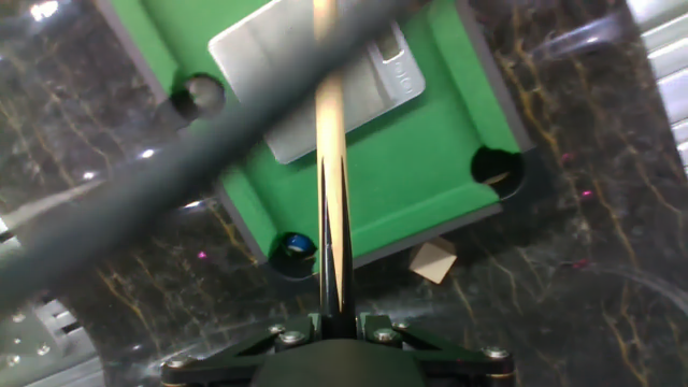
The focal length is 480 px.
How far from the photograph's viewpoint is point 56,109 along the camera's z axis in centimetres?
45.1

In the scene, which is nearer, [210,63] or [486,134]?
[486,134]

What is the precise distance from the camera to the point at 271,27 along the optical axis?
1.118 feet

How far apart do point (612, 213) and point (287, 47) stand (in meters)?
0.30

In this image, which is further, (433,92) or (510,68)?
(510,68)

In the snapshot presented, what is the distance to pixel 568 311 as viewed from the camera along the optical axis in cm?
44.6

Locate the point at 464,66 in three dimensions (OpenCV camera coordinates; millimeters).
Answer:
(80, -83, 329)

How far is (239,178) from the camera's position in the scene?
37.9 centimetres

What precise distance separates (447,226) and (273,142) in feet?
0.48

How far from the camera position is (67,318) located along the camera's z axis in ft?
1.72

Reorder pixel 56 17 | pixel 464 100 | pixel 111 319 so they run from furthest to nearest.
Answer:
pixel 111 319, pixel 56 17, pixel 464 100

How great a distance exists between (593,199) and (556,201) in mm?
30

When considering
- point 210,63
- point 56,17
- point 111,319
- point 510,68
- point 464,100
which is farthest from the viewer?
point 111,319

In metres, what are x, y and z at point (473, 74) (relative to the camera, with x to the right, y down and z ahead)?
(0.086, -0.078, 0.330)

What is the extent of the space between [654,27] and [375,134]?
0.753 ft

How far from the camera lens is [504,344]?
46.3cm

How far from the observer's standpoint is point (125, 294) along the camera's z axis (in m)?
0.51

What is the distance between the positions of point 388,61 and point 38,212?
384 mm

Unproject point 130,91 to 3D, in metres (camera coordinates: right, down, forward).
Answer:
(-0.194, -0.087, 0.438)

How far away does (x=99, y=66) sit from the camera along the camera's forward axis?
1.427 feet

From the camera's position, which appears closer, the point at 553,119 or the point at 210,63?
the point at 210,63

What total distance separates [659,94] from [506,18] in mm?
135

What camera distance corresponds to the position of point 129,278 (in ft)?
1.64
